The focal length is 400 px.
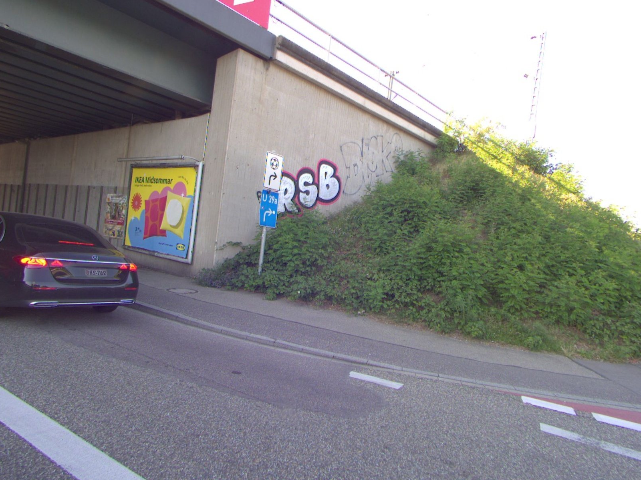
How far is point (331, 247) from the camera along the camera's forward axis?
10566mm

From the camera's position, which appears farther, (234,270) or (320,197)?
(320,197)

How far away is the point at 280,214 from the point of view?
11929mm

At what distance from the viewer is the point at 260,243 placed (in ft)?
35.0

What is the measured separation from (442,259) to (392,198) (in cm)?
294

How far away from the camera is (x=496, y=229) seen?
33.1 feet

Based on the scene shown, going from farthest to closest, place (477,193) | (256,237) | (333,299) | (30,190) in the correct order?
(30,190)
(477,193)
(256,237)
(333,299)

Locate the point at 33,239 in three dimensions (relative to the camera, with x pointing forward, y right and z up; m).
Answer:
(5.63, -4.08, 0.00)

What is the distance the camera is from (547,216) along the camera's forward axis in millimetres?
9777

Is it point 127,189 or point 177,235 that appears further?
point 127,189

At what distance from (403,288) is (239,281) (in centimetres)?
393

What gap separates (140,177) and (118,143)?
2327 millimetres

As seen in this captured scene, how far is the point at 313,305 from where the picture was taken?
8819mm

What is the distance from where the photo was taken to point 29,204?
1902cm

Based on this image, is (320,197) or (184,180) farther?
(320,197)

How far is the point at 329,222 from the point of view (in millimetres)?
13160

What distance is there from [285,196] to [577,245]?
7713 millimetres

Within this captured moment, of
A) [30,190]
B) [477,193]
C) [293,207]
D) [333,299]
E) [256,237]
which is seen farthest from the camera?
[30,190]

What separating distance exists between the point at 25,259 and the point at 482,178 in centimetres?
1219

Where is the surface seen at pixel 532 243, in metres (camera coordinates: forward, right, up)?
(8.93, 4.80, -0.07)

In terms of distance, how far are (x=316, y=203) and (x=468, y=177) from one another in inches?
195

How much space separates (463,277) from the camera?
8.36 meters

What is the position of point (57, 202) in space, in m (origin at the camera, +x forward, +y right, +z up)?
(17.02, -11.28, 1.54)
